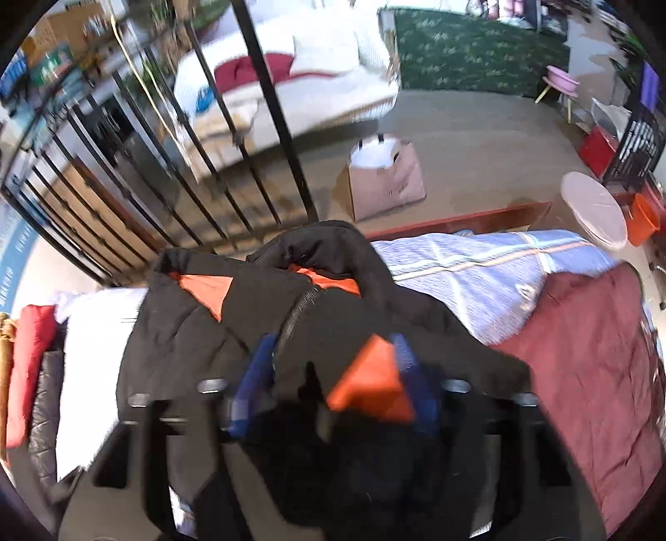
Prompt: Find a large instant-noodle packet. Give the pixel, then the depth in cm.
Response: not in frame

Prompt: Find the white sofa. Give the pixel, then the depth in cm.
Response: (335, 82), 97.3 cm

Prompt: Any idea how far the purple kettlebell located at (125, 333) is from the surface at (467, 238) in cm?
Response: can't see any purple kettlebell

Prompt: how far away is the surface at (322, 256) from the camera in this shot
In cm, please.
Response: 25.1 cm

Prompt: Work out whether the surface at (404, 117) or the black metal railing located at (273, 104) is the more distant one.
Response: the surface at (404, 117)

